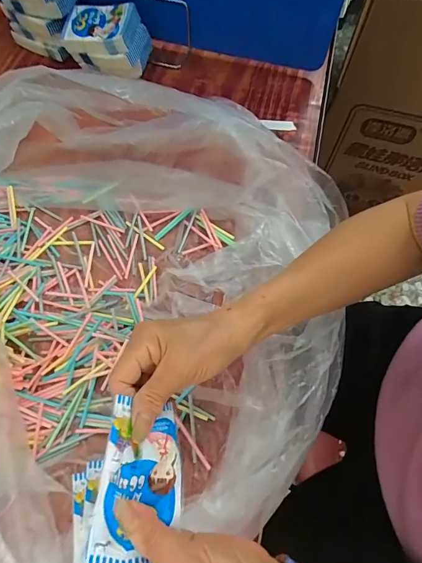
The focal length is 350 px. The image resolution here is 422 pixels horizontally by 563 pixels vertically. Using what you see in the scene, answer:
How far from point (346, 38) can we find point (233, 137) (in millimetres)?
1372

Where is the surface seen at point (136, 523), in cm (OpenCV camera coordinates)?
(-4.9, 15.6, 23.3)

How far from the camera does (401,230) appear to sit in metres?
0.336

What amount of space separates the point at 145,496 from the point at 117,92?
37.5 cm

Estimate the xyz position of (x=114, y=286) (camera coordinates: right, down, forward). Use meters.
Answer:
(-0.118, 0.006, 0.417)

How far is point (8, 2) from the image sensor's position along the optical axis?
50.1 centimetres

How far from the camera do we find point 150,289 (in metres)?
0.411

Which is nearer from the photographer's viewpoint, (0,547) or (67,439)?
(0,547)

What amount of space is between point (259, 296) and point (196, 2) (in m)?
0.463

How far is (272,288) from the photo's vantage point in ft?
1.008

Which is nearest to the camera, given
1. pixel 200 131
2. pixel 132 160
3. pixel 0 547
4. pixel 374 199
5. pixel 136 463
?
pixel 136 463

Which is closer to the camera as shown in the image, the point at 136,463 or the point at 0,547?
the point at 136,463

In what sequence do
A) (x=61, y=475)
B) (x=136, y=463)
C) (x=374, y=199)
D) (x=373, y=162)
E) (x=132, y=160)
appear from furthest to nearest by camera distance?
(x=374, y=199)
(x=373, y=162)
(x=132, y=160)
(x=61, y=475)
(x=136, y=463)

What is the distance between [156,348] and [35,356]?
0.651 ft

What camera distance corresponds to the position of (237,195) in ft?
1.458

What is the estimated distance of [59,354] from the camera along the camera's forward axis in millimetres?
382

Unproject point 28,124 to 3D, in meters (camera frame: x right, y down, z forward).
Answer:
(-0.182, -0.156, 0.330)

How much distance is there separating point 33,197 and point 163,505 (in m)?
0.402

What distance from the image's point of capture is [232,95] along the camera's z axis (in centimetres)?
54.0

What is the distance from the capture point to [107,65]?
1.721ft

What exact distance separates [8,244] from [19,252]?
0.75 inches

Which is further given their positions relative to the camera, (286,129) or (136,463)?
(286,129)

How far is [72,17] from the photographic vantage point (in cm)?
50.4
